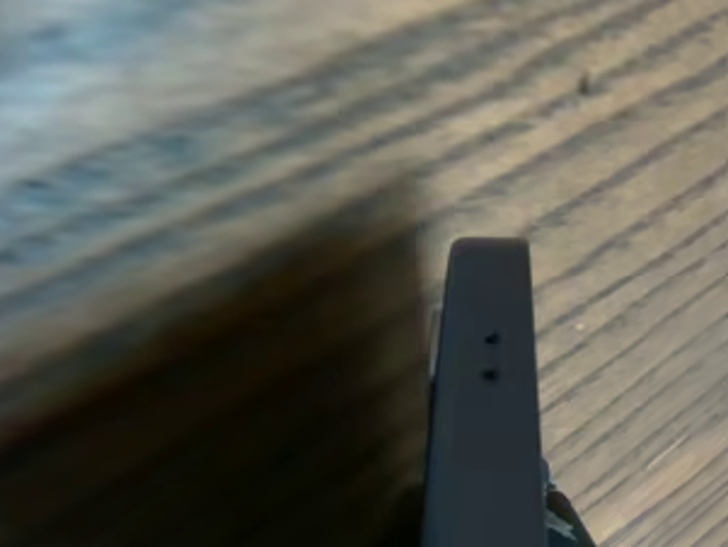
Q1. Quick one: depth of the spot at [110, 211]? Use centimetres. Digits only.
A1. 7.3

Q2. Along the viewing direction, how far away is the spot at [598, 504]? Use centimetres. Digits only.
A2. 13.8

Q3. How far is the spot at [177, 226] from where the picture was taken? Use centimetres. Digits only.
A3. 7.6

Q4. What's the 3D distance the spot at [453, 531] to the spot at [262, 412]? Use centimetres. Digits only.
A4. 3.1

